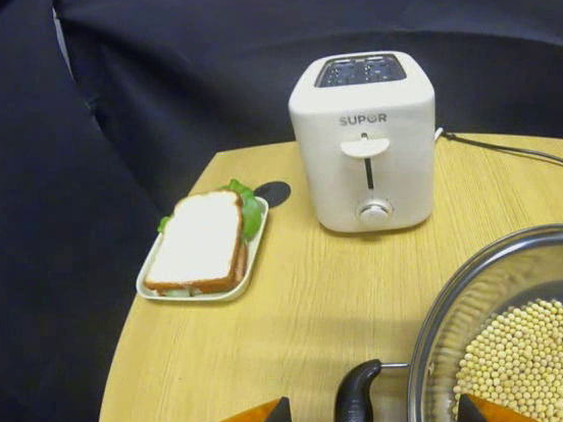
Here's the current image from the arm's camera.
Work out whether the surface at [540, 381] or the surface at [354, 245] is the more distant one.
The surface at [354, 245]
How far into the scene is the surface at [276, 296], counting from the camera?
Roughly 272 millimetres
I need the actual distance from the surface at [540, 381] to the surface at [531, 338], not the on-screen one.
Roughly 38 millimetres
